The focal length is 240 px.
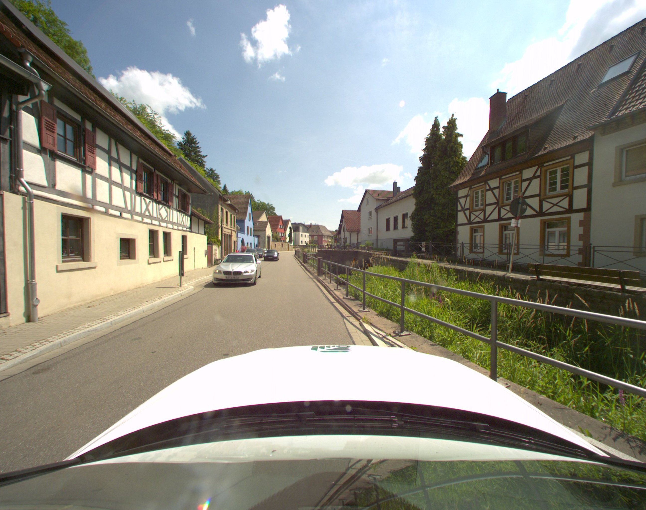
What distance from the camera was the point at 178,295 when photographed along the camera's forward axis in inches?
327

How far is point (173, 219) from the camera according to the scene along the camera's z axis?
43.5 ft

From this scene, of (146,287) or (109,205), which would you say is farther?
(146,287)

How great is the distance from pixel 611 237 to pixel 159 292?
17905 millimetres

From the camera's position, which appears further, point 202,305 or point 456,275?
point 456,275

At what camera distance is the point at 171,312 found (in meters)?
6.23

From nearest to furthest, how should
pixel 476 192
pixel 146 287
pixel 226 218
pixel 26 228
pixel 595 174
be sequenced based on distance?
pixel 26 228
pixel 146 287
pixel 595 174
pixel 476 192
pixel 226 218

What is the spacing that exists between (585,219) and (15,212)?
54.8 ft

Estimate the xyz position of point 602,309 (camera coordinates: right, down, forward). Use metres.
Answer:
(5.74, 1.16, 5.05)

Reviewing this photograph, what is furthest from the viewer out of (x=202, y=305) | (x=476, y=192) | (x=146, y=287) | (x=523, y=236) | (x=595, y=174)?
(x=476, y=192)

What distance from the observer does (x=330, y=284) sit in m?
10.9

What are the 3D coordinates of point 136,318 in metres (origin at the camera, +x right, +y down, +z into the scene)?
(-4.49, 1.52, 5.68)

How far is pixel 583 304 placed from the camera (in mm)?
5363

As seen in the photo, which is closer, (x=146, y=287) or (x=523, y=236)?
(x=146, y=287)

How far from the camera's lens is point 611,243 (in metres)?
10.1

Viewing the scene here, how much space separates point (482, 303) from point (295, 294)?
5938 millimetres

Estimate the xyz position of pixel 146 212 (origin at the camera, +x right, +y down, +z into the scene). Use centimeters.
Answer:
(-762, -171, 1015)

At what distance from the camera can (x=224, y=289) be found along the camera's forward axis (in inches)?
383

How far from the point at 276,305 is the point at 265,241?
2185 inches

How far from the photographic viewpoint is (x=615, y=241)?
10.00 meters

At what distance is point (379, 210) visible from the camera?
36.7 m

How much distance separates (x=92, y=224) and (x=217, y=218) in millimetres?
19606

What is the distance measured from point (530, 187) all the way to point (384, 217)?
22.0 meters
